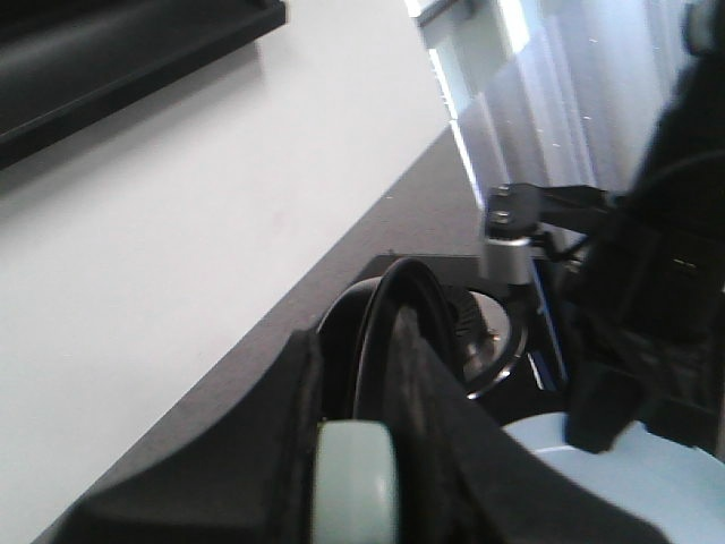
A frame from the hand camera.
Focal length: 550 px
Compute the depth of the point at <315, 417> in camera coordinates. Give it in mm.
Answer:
95 mm.
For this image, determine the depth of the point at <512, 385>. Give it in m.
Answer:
0.467 m.
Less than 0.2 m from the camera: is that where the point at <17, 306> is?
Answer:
No.
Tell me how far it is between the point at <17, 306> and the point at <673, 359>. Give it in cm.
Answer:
51.5 cm.
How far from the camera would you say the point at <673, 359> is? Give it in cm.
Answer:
24.5 cm.
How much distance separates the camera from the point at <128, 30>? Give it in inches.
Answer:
21.2 in.
